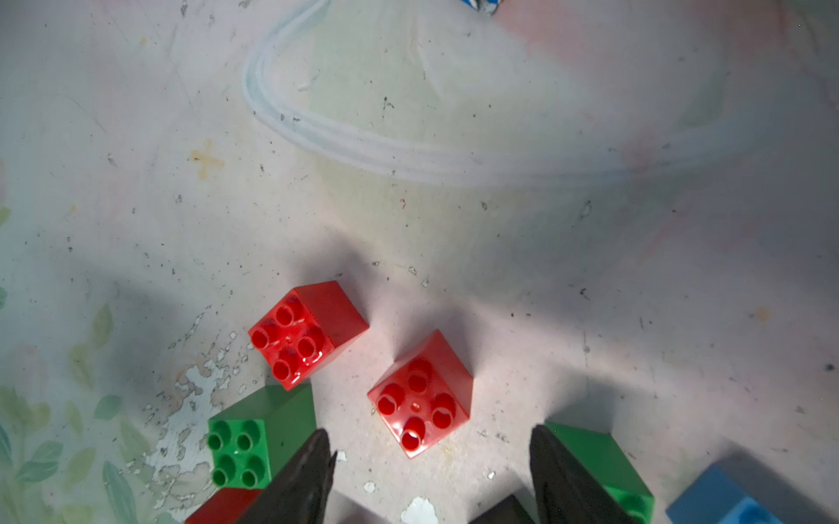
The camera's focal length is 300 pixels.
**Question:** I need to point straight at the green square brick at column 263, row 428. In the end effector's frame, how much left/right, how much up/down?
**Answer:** Left by 7.9 cm, then down by 4.0 cm.

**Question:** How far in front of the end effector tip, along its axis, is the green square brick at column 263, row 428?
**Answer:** 3.3 cm.

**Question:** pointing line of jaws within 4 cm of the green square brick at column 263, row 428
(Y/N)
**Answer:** N.

